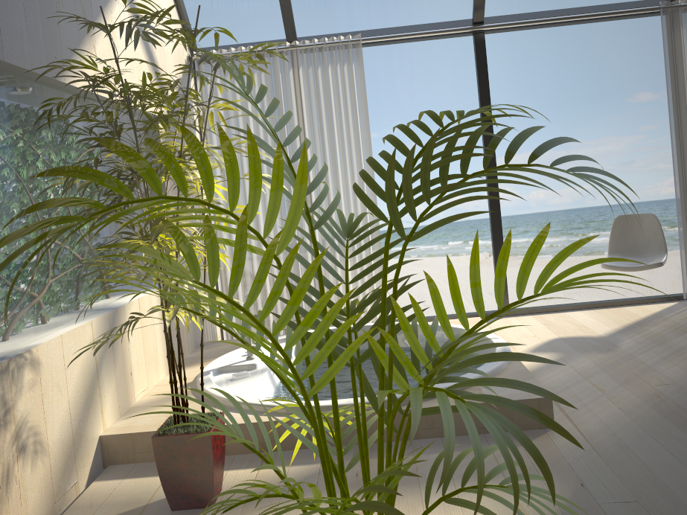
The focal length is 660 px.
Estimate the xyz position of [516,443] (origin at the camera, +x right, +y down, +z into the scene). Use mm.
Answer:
(654, 700, 2530)

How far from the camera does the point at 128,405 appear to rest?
9.99ft

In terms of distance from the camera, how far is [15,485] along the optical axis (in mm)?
2100

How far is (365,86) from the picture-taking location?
14.9 ft

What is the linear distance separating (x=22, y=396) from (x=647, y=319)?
3661 millimetres

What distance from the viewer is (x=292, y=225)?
1026mm

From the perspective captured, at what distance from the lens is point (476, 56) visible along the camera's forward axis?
463 centimetres

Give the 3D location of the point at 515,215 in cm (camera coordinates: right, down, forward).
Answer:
(387, -95, 1476)

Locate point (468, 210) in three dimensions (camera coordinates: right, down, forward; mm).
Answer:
(2837, -1075, 14897)

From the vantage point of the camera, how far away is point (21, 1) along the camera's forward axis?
2.33 meters

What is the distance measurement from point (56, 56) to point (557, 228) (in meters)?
13.4

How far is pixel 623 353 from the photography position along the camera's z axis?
356cm

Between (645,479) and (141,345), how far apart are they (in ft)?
7.43

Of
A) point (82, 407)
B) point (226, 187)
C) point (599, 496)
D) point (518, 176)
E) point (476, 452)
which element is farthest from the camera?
point (226, 187)

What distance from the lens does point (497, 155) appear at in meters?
14.7

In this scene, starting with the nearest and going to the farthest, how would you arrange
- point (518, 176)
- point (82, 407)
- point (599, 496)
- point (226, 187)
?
1. point (518, 176)
2. point (599, 496)
3. point (82, 407)
4. point (226, 187)

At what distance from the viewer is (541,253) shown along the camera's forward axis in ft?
48.4

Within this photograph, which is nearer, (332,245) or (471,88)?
(332,245)

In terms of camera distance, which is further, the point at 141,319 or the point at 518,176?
the point at 141,319

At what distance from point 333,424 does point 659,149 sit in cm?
1339

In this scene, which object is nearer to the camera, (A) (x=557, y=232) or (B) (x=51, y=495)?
(B) (x=51, y=495)

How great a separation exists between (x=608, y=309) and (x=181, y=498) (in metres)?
3.44

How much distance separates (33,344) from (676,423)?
238 cm
